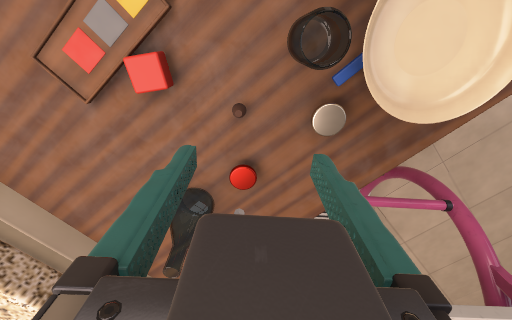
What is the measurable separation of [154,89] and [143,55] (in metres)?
0.050

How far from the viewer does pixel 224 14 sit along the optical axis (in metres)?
0.362

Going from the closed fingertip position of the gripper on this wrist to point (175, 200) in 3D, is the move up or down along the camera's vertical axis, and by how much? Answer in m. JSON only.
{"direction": "down", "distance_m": 0.020}

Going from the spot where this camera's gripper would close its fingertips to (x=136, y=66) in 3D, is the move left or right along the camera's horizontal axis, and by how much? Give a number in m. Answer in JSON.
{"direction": "left", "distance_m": 0.180}

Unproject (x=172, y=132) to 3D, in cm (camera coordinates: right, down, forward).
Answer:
(-15.6, -5.2, 44.6)

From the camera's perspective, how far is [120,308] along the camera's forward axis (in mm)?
52

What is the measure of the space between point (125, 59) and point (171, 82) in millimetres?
71

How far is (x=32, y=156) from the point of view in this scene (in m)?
0.465

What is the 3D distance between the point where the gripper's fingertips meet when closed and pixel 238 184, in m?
0.303

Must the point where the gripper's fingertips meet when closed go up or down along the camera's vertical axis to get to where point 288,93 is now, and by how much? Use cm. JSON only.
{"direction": "up", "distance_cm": 11.6}

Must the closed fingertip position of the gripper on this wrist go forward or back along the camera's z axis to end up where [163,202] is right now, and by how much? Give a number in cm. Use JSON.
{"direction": "back", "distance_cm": 6.5}

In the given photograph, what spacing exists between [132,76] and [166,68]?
0.052m

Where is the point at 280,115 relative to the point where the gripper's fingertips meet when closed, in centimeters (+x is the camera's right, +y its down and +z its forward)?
(4.6, -8.1, 26.5)

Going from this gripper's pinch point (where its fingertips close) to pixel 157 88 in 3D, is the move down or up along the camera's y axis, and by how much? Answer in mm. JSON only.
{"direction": "up", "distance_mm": 113}

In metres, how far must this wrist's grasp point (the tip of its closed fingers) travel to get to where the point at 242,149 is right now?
0.296

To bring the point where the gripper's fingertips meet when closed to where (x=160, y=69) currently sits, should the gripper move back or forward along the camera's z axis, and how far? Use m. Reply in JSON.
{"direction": "forward", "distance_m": 0.195}

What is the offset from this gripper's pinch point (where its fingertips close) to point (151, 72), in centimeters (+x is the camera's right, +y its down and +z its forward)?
(-15.9, -13.5, 19.7)

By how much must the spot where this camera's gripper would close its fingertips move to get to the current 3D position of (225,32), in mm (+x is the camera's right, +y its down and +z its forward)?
(-47, -200, 204)

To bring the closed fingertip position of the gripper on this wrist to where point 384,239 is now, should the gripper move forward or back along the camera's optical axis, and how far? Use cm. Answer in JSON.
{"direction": "back", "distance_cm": 7.6}

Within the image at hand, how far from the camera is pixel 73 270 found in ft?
0.221
